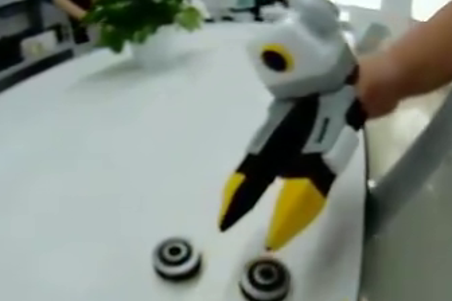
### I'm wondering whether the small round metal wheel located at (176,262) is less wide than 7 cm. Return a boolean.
True

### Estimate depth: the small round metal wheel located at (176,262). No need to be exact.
23 cm.

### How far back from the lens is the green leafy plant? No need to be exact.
65 cm.

